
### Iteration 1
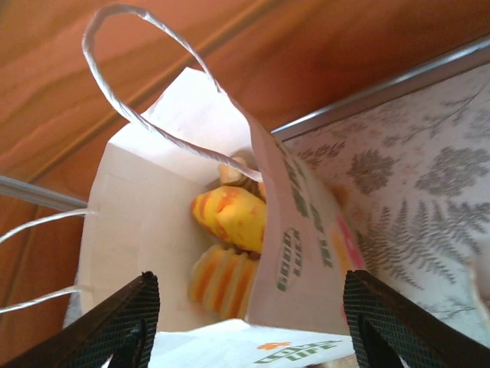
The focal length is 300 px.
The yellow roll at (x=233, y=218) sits 28 centimetres from the camera.
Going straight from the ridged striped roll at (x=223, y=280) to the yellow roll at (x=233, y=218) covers 6 centimetres.
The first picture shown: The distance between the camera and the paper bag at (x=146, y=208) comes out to 29 centimetres.

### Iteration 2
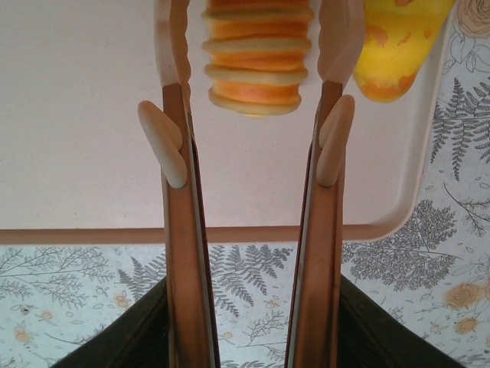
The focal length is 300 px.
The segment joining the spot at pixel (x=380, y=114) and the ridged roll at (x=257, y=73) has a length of 10 centimetres.
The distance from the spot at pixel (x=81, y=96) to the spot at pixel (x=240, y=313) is 23 centimetres.
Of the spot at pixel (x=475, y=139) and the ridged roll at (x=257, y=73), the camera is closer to the ridged roll at (x=257, y=73).

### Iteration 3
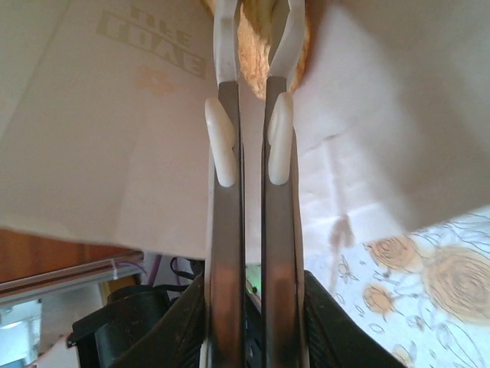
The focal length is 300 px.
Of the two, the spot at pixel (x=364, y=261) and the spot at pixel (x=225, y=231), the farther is the spot at pixel (x=364, y=261).
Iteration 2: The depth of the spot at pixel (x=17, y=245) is 25 centimetres.
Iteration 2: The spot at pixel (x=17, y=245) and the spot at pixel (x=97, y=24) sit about 19 centimetres from each other.
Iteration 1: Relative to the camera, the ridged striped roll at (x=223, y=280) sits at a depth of 28 centimetres.
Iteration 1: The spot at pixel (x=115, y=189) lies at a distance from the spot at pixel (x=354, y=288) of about 24 centimetres.
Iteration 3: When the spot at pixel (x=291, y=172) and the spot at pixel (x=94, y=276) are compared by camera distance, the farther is the spot at pixel (x=94, y=276).
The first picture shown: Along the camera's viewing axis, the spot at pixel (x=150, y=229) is 29 centimetres out.
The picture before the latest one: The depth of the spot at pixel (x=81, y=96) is 21 centimetres.
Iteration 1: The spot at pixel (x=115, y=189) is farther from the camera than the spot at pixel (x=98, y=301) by 5 centimetres.
